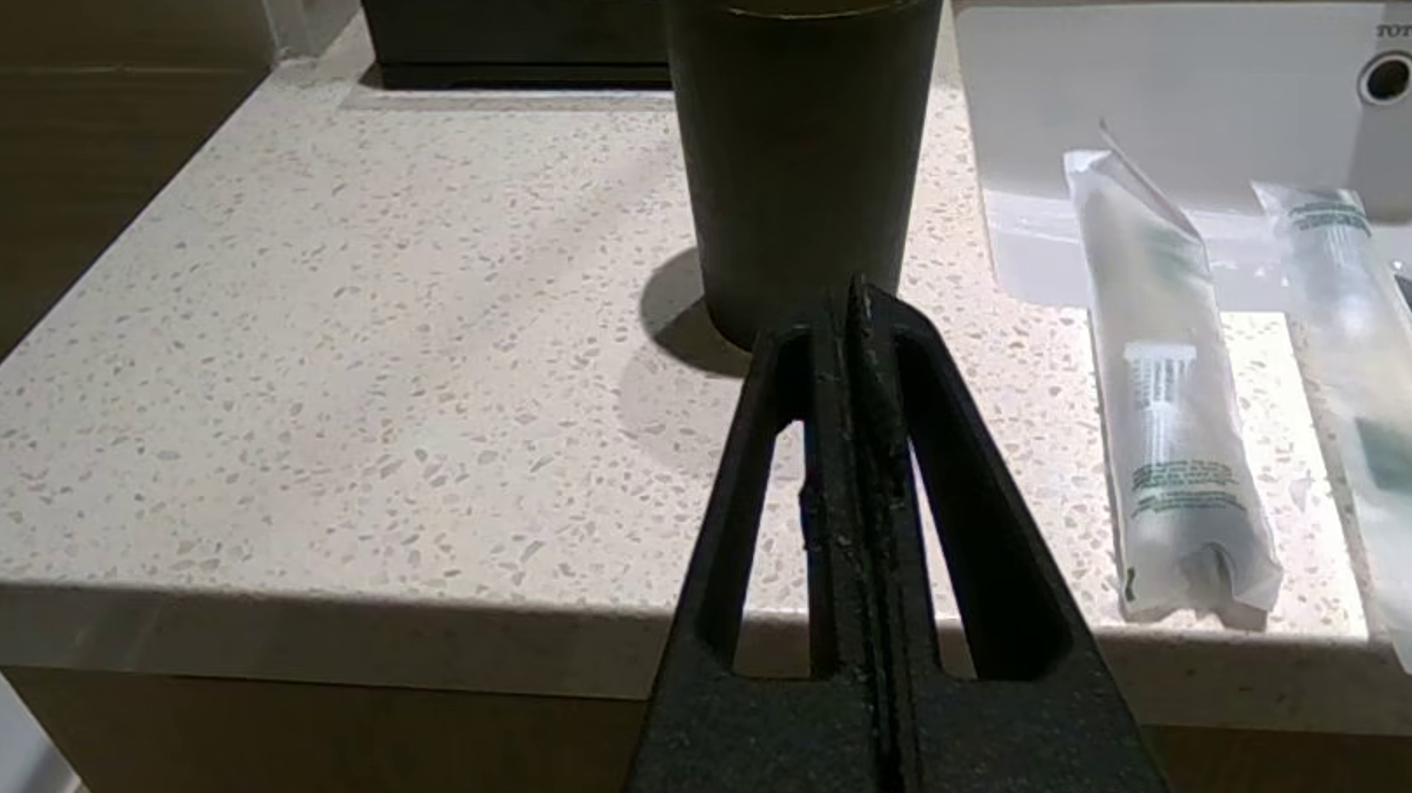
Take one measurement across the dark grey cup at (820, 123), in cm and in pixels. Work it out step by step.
Real span ~ 6.8 cm
Opposite edges: (683, 143), (927, 108)
Span in the image = sqrt((927 - 683)**2 + (143 - 108)**2) = 246 px
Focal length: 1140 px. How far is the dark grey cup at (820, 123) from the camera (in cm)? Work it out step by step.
Distance from the camera = focal length * real span / span in the image = 1140 * 6.8 / 246 = 31.5 cm
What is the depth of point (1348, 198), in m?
0.394
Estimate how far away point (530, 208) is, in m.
0.430
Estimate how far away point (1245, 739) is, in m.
0.307
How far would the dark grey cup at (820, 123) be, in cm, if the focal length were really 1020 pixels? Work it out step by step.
Distance from the camera = focal length * real span / span in the image = 1020 * 6.8 / 246 = 28.2 cm
